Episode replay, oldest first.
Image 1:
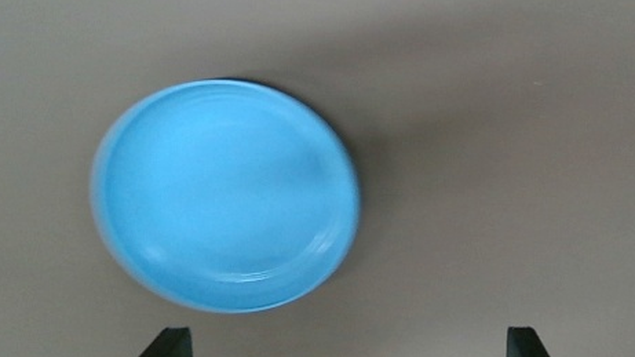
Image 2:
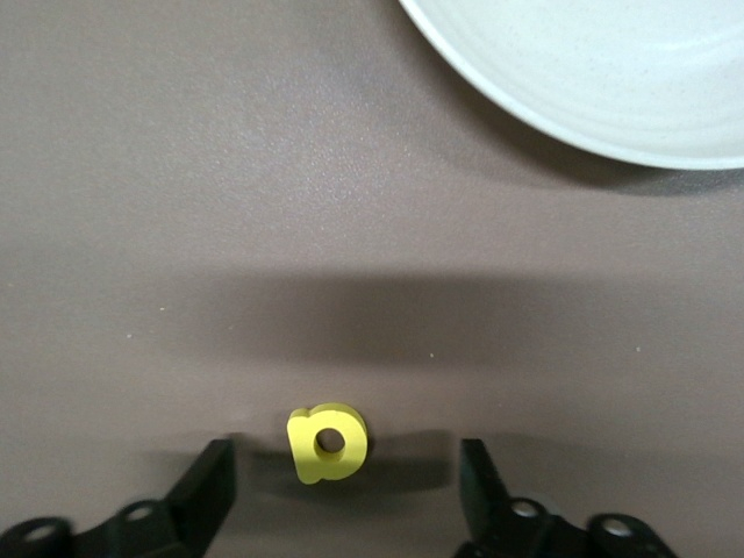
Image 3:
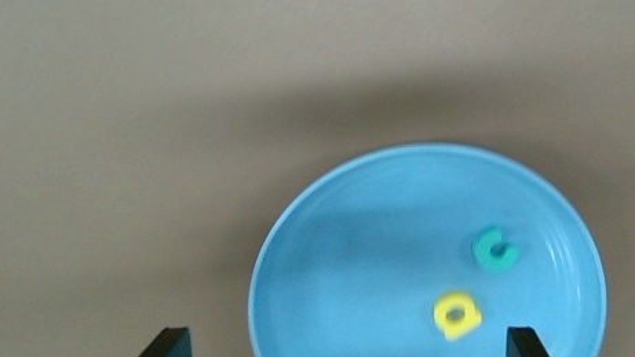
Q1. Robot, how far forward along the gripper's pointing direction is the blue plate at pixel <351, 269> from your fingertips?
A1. 14.1 cm

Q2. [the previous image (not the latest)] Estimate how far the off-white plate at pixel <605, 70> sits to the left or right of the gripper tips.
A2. 8.1 cm to the right

